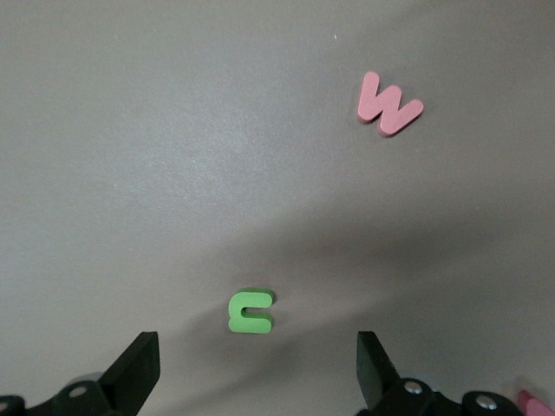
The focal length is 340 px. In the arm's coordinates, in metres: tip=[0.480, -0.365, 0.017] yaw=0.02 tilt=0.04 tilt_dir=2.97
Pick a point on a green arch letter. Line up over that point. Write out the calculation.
Green arch letter: at (244, 321)
Going straight down, the gripper lands at: (262, 321)
Offset right in the picture: about -0.011 m
Offset up in the picture: about 0.000 m
Picture right, in the arm's axes = (cos(yaw), sin(yaw)) = (cos(0.02), sin(0.02)) = (1.000, 0.020)
Picture up, in the arm's axes = (-sin(yaw), cos(yaw)) = (-0.020, 1.000)
Move = offset right * picture right + offset up * picture up = -0.011 * (1.000, 0.020) + 0.000 * (-0.020, 1.000) = (-0.011, 0.000) m
Target = tip + move = (0.480, -0.365) + (-0.011, 0.000) = (0.469, -0.365) m
Distance to move = sqrt((-0.011)^2 + 0.000^2) = 0.011 m
Already lined up (within 0.02 m)? 0.011 < 0.02, so yes
